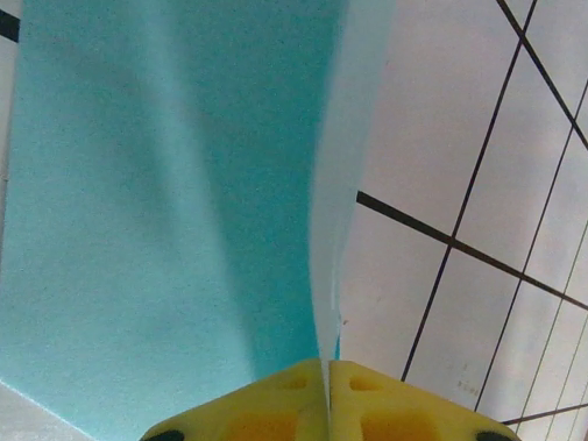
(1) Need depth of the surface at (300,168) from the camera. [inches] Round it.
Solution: 5 inches
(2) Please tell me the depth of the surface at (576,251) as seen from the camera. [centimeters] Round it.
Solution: 34 centimeters
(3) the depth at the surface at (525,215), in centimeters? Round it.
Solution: 26 centimeters
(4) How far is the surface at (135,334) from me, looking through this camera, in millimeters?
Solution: 112 millimeters
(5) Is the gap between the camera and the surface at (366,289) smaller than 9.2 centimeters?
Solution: no
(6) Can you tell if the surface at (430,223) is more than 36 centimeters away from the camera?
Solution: no
